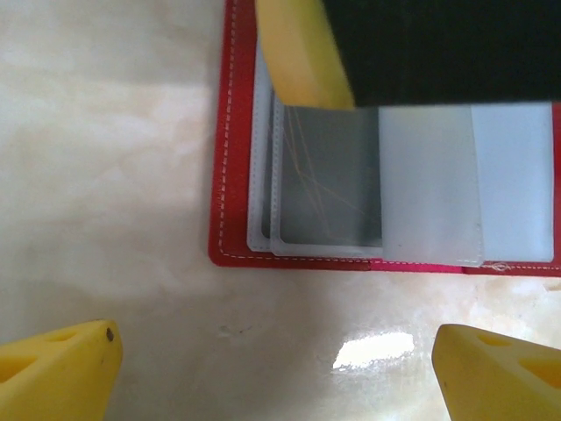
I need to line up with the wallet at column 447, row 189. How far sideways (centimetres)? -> Close to 6.3 centimetres right.
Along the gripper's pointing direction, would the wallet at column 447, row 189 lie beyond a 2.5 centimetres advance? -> Yes
